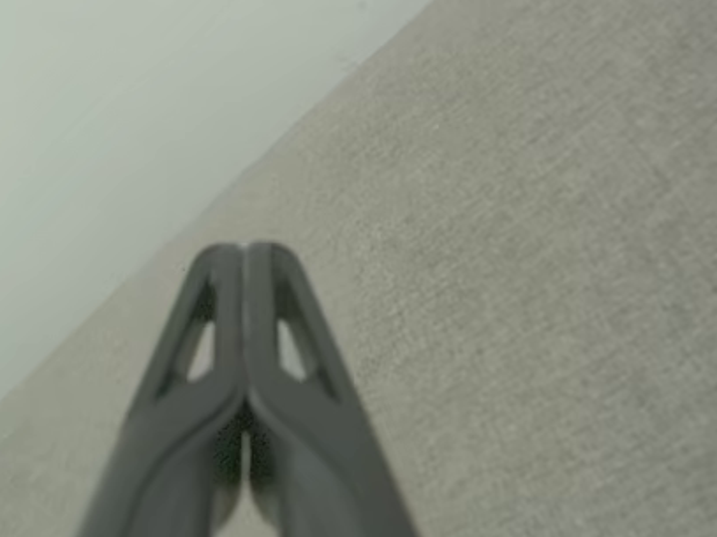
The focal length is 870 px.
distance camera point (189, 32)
approx. 24.1 inches
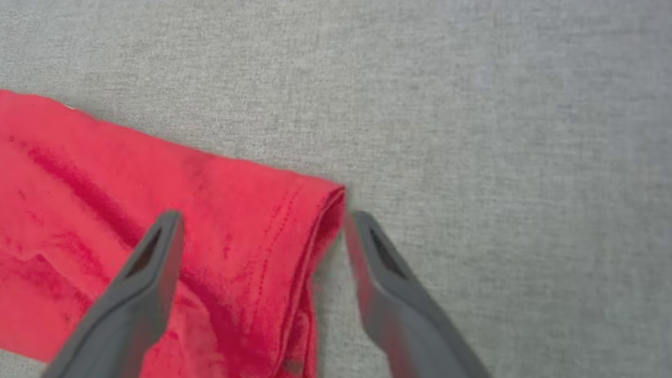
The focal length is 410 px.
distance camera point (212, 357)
approx. 5.8 inches
